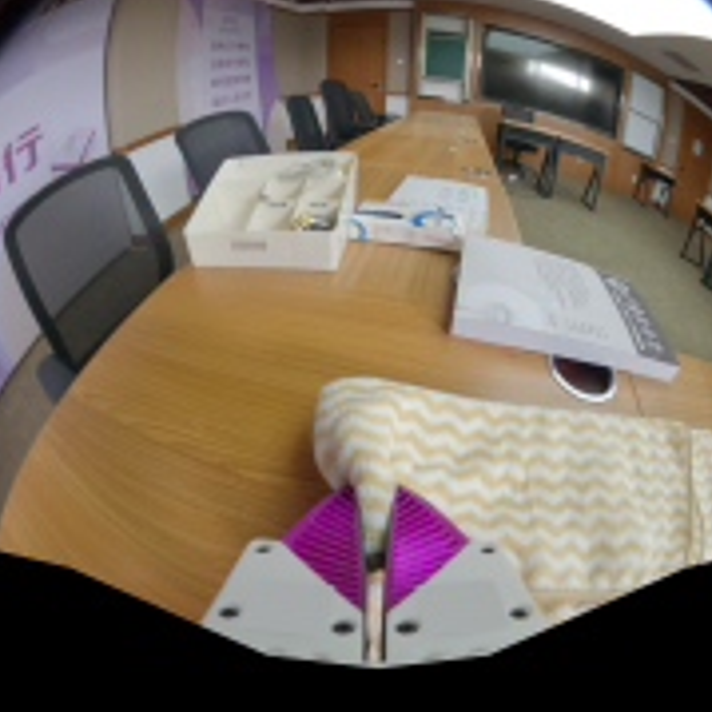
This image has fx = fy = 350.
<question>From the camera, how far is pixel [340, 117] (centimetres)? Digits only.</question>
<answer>193</answer>
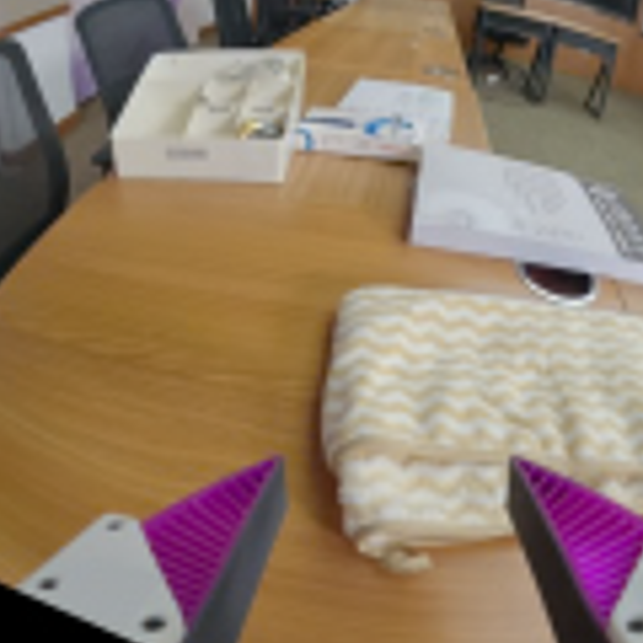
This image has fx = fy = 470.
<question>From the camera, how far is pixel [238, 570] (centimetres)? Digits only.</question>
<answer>10</answer>
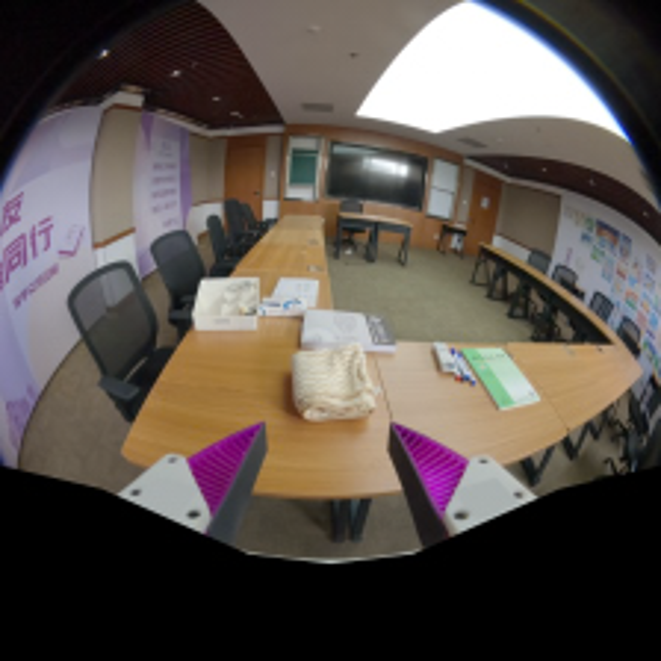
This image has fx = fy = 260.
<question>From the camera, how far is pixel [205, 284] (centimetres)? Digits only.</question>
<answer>82</answer>
